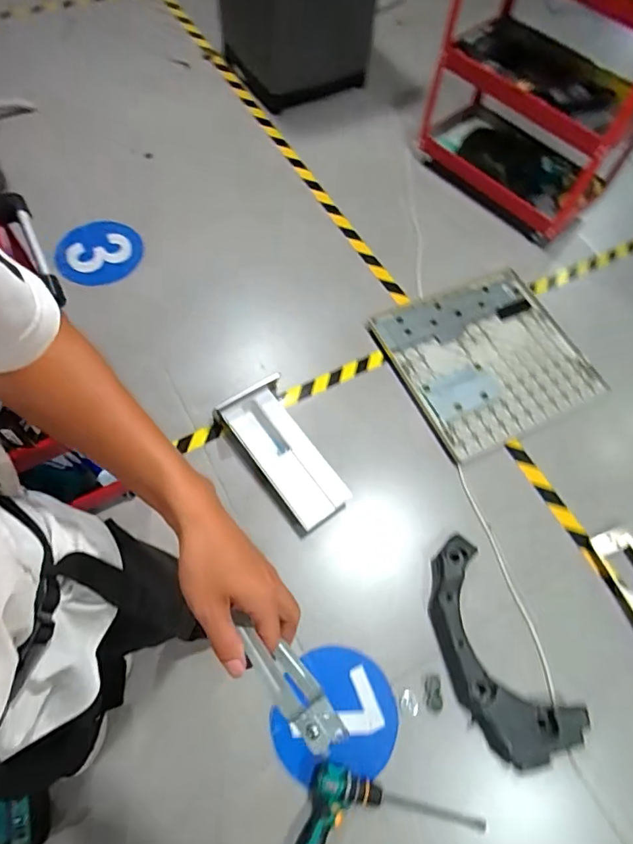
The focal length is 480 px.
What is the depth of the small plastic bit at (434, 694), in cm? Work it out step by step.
Endpoints: (430, 673), (435, 714)
True size ≈ 9.9 cm
Size in the image = √((435 − 430)² + (714 − 673)²) = 41 px
Depth = focal length × true size / size in the image = 480 × 9.9 / 41 = 115.9 cm
